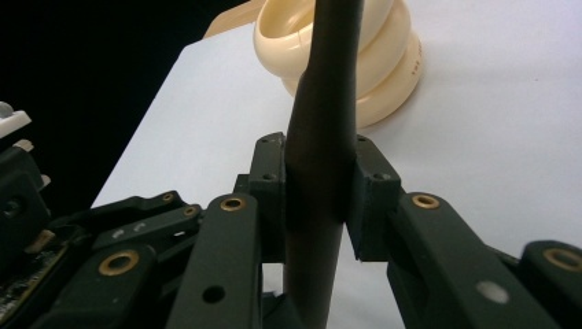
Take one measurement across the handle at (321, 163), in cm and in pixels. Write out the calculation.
Real size ≈ 2.1 cm
Edge pixels: (286, 161), (354, 165)
Apparent size = √((354 − 286)² + (165 − 161)²) = 68 px
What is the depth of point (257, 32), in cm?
20.2
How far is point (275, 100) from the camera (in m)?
0.327
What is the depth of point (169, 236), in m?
0.122
